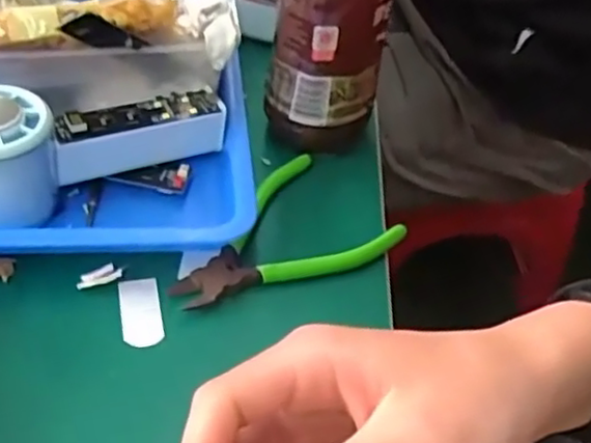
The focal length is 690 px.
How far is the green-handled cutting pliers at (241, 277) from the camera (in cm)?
35.6
